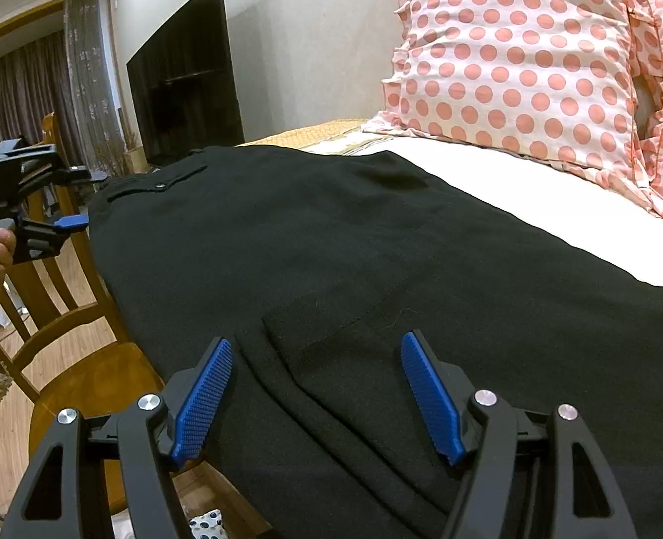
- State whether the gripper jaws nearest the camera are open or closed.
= Open
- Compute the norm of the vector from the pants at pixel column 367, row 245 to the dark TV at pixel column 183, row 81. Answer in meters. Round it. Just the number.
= 1.08
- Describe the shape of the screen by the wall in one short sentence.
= The screen is a flat rectangle.
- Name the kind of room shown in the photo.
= A bedroom
